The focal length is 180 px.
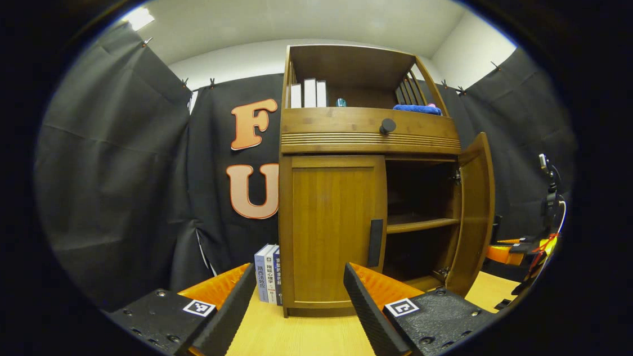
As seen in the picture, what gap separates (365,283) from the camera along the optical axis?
11.1cm

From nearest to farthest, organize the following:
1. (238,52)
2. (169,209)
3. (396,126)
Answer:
(396,126) → (169,209) → (238,52)

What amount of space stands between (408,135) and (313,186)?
318mm

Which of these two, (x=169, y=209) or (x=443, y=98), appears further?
(x=443, y=98)

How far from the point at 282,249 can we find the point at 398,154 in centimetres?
42.5

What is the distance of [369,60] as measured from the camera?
670mm

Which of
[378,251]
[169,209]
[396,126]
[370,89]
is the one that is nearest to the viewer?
[378,251]

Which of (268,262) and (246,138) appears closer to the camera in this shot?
(268,262)

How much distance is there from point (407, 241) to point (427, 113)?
0.679 m

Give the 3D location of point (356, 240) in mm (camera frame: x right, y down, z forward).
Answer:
(105, 182, 432)

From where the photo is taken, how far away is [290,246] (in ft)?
1.416

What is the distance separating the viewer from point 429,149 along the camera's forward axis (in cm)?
44.4

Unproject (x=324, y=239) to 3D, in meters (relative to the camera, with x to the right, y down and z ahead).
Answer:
(0.023, 0.179, 0.434)

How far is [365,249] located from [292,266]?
0.654 ft

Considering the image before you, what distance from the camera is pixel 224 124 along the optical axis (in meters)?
0.943

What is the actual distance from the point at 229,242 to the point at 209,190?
0.376 metres

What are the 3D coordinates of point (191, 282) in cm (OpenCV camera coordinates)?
(-67.7, 67.0, 65.3)

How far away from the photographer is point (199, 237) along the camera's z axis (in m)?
0.856

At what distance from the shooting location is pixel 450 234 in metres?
0.455

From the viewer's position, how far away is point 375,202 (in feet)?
1.445

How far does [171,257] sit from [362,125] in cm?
109.5

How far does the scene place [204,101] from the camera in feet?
3.196

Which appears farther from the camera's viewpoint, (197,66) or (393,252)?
(197,66)
